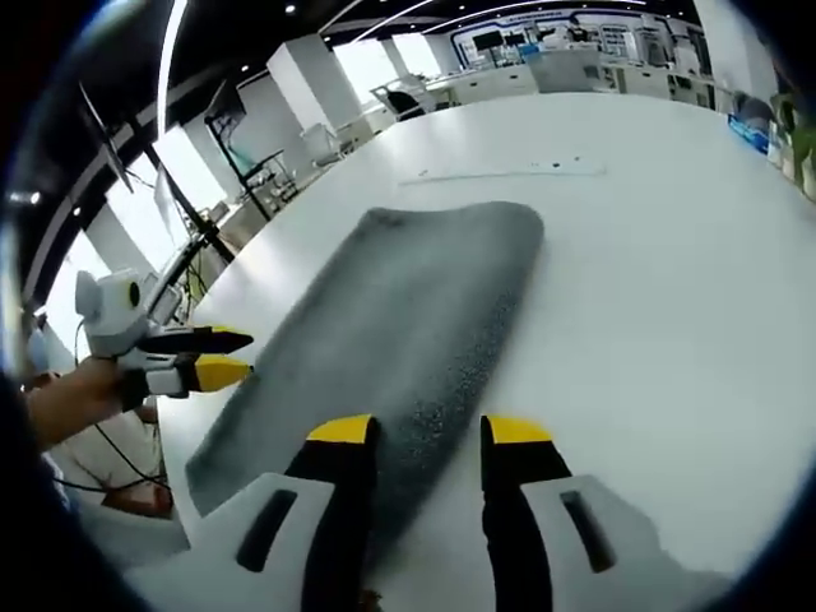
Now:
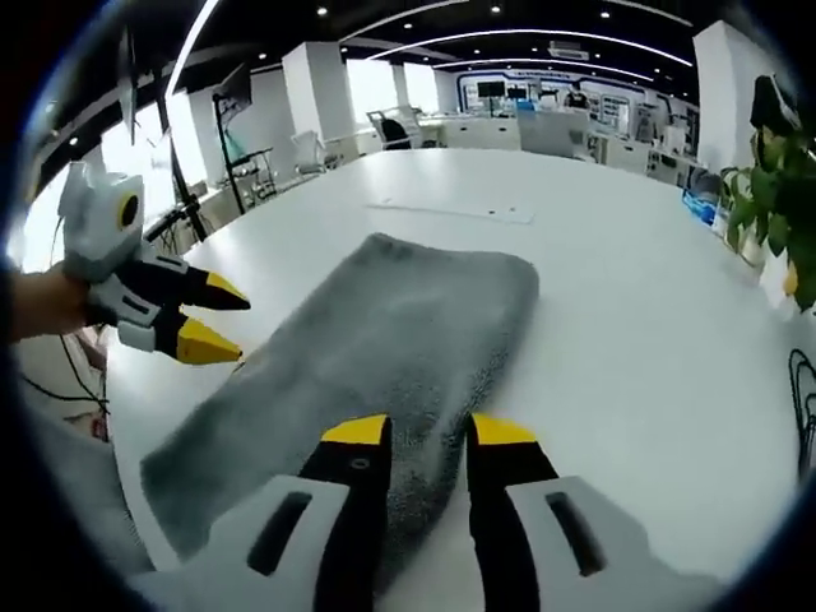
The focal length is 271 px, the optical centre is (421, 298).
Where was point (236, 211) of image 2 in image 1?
[262, 220]
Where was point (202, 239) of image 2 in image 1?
[229, 260]
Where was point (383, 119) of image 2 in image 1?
[388, 93]
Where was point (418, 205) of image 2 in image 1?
[463, 172]
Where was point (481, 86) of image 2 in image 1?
[477, 39]
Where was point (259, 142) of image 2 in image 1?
[267, 147]
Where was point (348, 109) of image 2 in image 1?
[349, 92]
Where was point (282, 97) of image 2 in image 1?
[278, 100]
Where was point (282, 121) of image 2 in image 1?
[285, 122]
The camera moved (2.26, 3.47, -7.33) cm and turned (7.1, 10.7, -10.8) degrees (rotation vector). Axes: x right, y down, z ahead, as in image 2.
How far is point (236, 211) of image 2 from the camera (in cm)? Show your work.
Same point in image 1: (262, 220)
Lens distortion: too large to triangulate
Depth by eye ≈ 168.7 cm
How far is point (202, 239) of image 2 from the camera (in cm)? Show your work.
Same point in image 1: (229, 260)
Lens distortion: too large to triangulate
Depth by eye ≈ 68.6 cm
